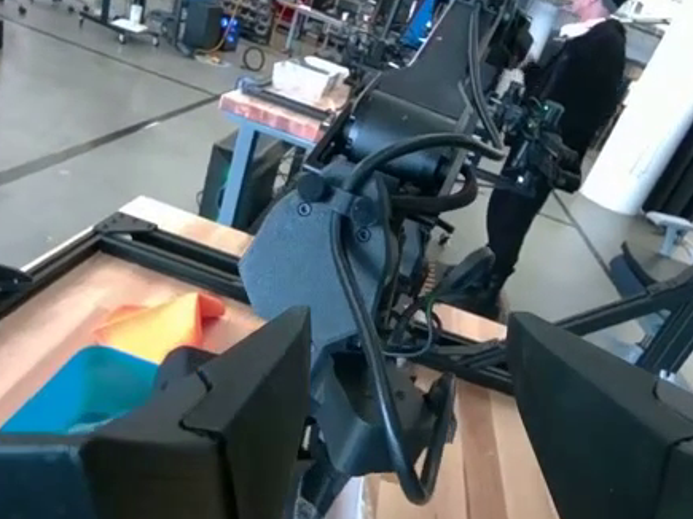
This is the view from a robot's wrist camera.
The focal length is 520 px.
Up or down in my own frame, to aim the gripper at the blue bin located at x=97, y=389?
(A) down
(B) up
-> (A)
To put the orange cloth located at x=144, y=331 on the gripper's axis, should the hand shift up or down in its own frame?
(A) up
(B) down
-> (B)
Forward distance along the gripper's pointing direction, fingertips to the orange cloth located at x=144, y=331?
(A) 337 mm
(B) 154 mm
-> (A)
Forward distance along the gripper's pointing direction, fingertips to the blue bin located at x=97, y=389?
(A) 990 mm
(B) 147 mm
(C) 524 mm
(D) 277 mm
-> (D)
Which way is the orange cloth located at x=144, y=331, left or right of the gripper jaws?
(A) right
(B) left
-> (B)
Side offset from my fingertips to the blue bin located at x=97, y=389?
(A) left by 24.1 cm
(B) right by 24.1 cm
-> (A)
